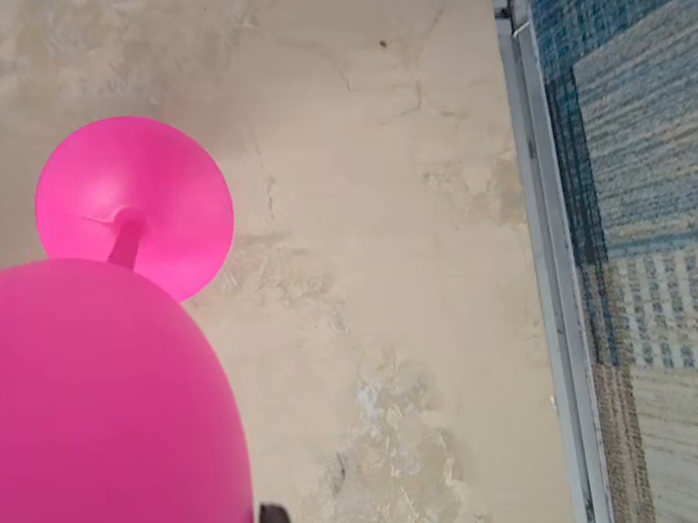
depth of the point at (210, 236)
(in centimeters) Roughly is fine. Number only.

20

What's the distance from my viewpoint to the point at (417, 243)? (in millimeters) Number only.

350

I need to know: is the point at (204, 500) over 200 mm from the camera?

No

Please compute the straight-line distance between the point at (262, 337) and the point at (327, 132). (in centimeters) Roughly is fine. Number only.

12

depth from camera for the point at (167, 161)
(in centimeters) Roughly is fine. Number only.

19

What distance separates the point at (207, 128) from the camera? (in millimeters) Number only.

315

